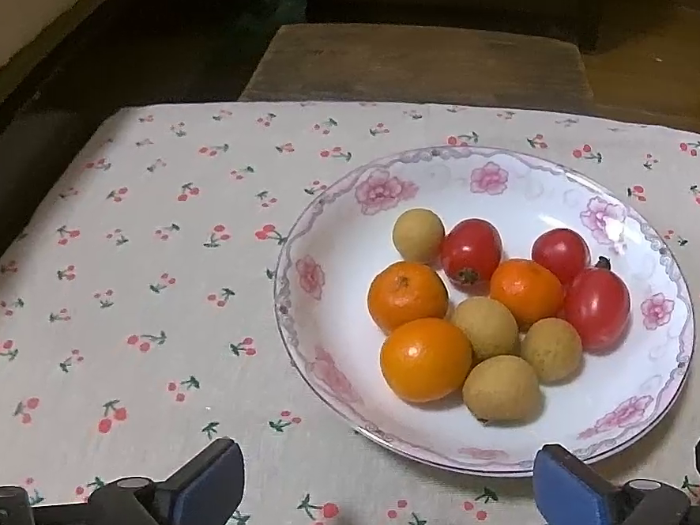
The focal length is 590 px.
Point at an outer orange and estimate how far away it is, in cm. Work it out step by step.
Position in the image: (424, 359)
Opposite edges: (383, 376), (470, 344)
Span in the image = sqrt((470 - 383)^2 + (376 - 344)^2) = 93 px
True span: about 3.6 cm
Depth = focal length * true span / span in the image = 590 * 3.6 / 93 = 22.8 cm
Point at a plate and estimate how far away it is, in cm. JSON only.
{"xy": [671, 338], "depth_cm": 24.1}
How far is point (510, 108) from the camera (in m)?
0.418
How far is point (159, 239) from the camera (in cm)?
30.9
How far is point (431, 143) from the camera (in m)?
0.362
